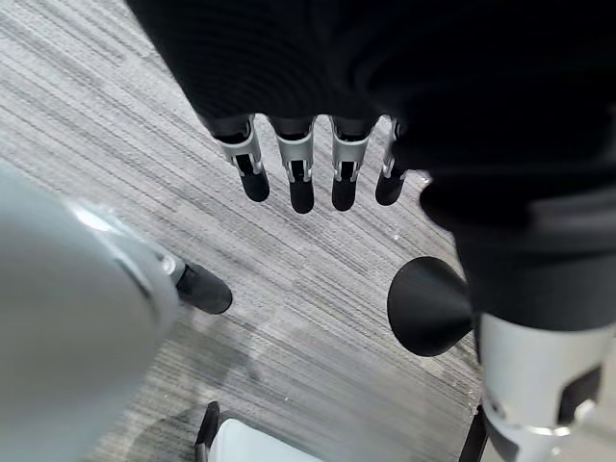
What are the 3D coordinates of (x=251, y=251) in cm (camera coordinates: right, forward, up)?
(-12.1, 57.5, -0.6)

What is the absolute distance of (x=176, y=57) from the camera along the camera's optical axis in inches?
2.74

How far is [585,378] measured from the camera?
6.5 centimetres

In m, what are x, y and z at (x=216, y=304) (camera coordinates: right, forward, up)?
(-0.172, 0.526, -0.098)

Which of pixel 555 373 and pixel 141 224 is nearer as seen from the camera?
pixel 555 373

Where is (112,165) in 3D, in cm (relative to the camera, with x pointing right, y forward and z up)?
(-33.3, 49.7, 13.7)

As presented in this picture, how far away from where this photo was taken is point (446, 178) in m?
0.063

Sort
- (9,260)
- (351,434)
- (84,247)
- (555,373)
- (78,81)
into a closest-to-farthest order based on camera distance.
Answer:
(555,373) → (9,260) → (84,247) → (78,81) → (351,434)

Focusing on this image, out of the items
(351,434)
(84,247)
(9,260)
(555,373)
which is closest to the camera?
(555,373)

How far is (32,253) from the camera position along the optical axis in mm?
121

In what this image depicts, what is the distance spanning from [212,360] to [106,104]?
47.0 centimetres

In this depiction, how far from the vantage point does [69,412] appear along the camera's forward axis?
13.6 cm

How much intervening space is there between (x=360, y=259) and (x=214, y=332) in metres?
0.332

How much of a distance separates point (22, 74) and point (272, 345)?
1.974ft

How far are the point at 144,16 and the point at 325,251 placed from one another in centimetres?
57.6

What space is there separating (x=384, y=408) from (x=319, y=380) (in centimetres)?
17.7

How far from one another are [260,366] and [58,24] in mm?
671

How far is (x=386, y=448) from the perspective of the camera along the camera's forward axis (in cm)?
66.6

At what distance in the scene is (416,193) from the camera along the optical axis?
72.9 centimetres

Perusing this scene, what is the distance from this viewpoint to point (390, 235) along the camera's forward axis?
27.37 inches

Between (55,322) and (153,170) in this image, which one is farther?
(153,170)

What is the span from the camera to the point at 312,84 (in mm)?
72

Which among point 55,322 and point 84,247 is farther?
point 84,247
